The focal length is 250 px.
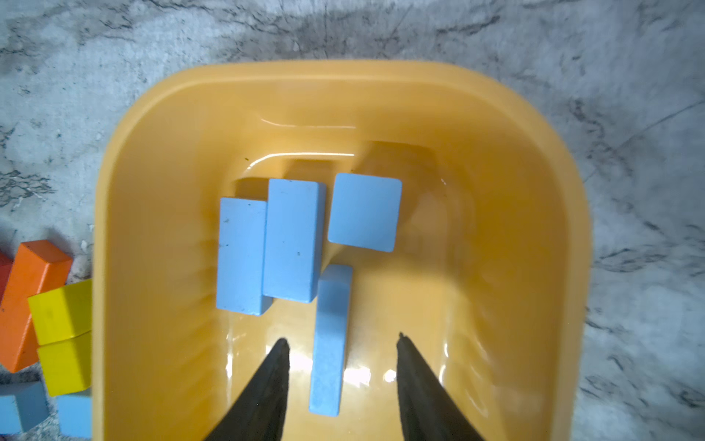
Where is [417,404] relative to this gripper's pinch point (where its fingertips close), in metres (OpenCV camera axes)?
(0.021, 0.001, -0.023)

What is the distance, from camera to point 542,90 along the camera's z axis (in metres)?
0.124

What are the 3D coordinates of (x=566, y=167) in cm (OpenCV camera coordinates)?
(5.9, -1.1, 6.5)

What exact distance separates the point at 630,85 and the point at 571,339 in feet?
0.415

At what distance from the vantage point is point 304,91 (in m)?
0.085

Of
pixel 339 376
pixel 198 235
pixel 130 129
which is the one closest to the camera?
pixel 130 129

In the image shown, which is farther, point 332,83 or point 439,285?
point 439,285

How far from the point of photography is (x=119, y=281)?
4.02 inches

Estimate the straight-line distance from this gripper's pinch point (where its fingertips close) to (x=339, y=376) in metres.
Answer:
0.029

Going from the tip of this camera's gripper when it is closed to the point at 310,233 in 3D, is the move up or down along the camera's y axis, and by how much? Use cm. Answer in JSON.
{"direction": "up", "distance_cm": 4.1}

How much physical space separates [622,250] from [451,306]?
0.085 metres

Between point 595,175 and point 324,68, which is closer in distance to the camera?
point 324,68

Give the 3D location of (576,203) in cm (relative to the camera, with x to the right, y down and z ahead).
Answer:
(6.2, -0.2, 6.5)

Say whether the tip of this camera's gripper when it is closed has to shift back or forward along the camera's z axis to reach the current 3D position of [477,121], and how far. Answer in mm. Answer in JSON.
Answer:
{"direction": "back", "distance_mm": 18}

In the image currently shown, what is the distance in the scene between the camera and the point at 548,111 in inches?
4.89

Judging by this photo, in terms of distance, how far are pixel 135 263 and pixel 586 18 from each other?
236 mm

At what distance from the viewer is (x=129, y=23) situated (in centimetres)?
16.8

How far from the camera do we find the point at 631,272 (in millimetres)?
120

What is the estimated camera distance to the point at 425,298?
135 mm

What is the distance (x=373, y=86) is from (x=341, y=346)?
0.336 ft

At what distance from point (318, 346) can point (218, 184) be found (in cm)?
10.0

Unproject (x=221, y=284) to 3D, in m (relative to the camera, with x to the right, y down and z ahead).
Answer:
(-0.069, 0.037, 0.140)

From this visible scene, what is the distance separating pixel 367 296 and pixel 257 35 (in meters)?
0.160

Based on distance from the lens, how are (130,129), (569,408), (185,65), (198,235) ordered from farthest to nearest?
(185,65) > (198,235) > (130,129) > (569,408)

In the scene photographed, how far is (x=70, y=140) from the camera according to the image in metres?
0.182

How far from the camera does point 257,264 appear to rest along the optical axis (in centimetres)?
13.5
